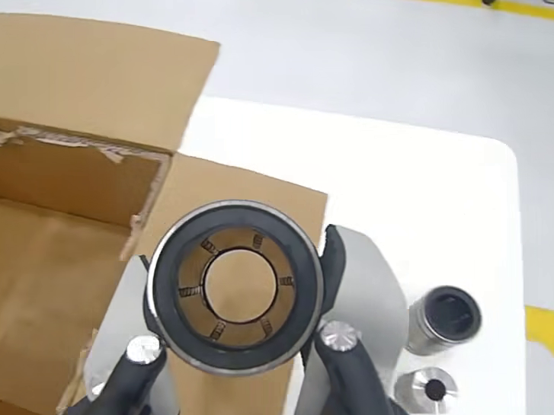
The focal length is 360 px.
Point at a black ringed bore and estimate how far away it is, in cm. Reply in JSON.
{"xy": [237, 341], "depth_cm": 10.0}
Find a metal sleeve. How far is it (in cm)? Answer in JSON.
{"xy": [176, 284], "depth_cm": 10.2}
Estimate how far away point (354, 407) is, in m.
0.069
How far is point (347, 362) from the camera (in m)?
0.076
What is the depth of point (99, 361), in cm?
9.3
